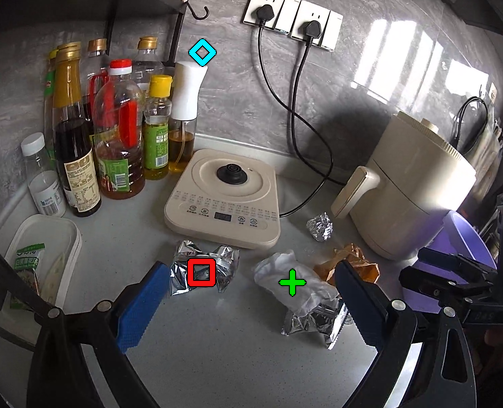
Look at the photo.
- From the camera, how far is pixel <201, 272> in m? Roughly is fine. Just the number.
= 0.22
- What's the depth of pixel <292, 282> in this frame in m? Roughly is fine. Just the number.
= 0.23
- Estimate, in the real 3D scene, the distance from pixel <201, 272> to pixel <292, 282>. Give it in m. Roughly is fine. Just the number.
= 0.10
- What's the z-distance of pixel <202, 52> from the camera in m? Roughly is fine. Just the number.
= 0.31
